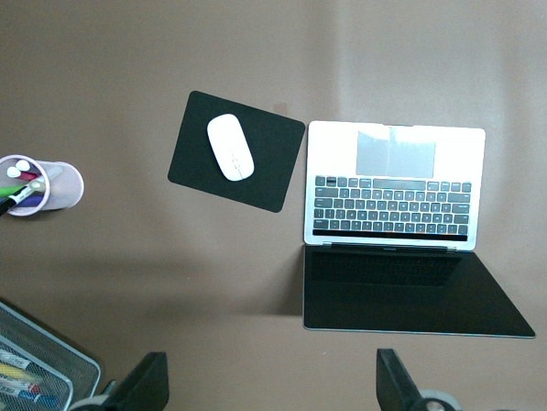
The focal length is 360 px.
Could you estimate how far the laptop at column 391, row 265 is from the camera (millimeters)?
579
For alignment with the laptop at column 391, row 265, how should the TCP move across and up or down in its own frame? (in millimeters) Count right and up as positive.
166, -42
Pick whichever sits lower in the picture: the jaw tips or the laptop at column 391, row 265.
the jaw tips
